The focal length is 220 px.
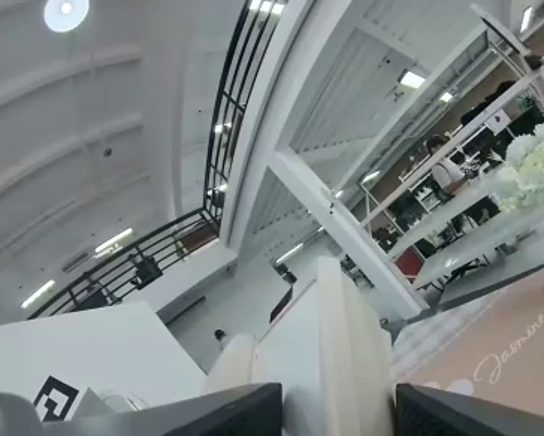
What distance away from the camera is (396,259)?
83.56 inches

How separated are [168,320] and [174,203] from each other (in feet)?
9.973

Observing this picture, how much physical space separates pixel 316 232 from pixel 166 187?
4.074m

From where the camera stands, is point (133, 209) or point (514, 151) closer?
point (514, 151)

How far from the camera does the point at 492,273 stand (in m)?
1.471

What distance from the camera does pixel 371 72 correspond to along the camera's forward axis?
2.591 meters

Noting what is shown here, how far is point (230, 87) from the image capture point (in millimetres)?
2859

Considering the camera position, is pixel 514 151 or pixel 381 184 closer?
pixel 514 151

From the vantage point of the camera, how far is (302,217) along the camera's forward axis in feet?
17.672

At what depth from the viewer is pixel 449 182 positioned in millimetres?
1922

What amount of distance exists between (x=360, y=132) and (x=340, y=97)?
1.378 meters

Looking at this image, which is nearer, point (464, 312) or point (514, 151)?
point (514, 151)

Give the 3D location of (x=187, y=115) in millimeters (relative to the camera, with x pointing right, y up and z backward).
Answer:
(-2175, 2586, -5817)

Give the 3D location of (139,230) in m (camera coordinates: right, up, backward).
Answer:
(-4.310, -0.258, -7.336)

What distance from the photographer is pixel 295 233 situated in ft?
19.764

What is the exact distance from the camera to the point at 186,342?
4.089 m

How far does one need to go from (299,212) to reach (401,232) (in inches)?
125.26

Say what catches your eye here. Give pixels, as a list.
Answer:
- telephone [351,345]
